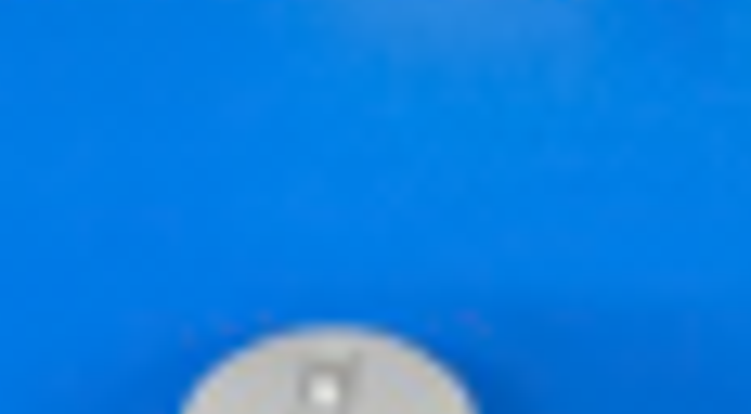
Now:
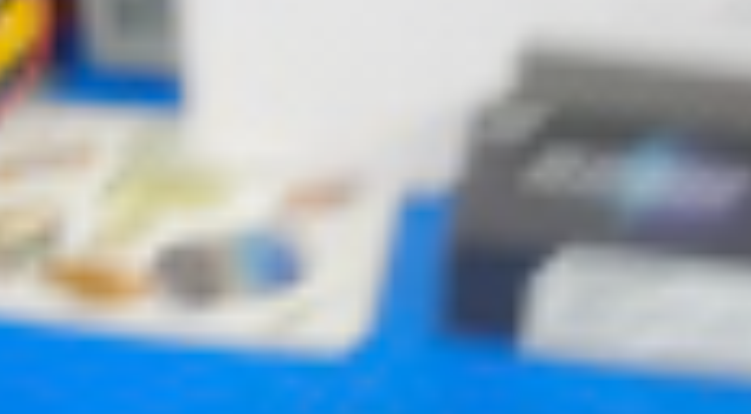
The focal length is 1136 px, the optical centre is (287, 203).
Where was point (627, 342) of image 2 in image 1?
out of view
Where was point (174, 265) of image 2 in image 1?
out of view
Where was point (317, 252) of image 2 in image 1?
out of view
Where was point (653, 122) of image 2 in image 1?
out of view
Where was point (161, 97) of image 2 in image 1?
out of view
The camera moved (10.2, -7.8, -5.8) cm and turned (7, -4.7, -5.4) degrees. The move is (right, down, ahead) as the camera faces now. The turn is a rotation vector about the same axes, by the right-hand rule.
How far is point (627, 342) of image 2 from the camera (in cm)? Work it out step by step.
Same point in image 1: out of view, so can't triangulate
Depth ≈ 40.6 cm
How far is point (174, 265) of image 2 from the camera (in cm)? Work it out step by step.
Same point in image 1: out of view, so can't triangulate
Depth ≈ 47.2 cm
